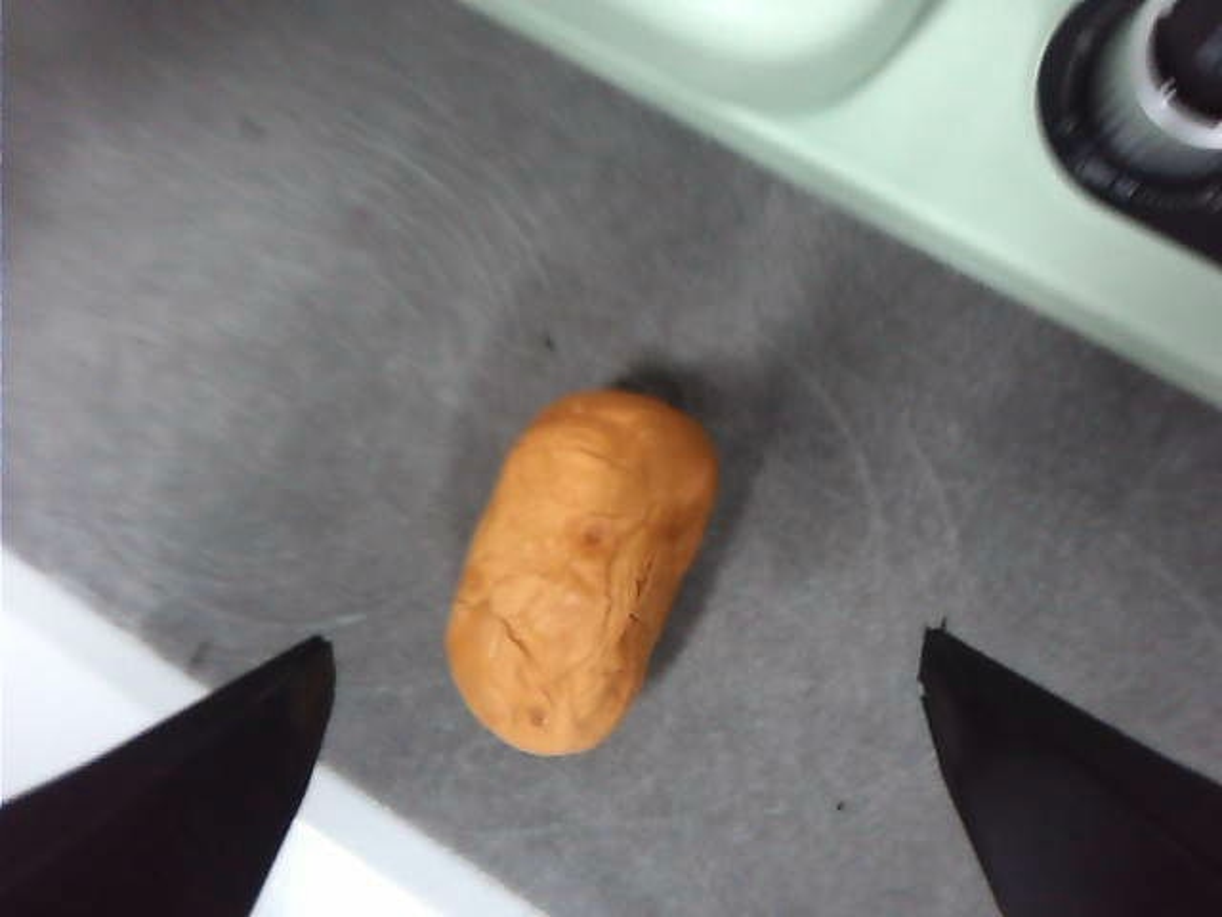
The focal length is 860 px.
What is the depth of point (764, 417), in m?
0.231
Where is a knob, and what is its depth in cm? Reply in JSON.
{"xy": [1159, 65], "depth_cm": 14.2}
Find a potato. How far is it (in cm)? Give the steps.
Pixel: (592, 526)
Opposite edges: (504, 740), (645, 397)
Size in the image = √((645 − 504)² + (740 − 397)²) = 371 px
Physical size ≈ 9.0 cm
Depth = focal length × physical size / size in the image = 860 × 9.0 / 371 = 20.9 cm
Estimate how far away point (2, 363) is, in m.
0.273
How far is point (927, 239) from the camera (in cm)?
18.2
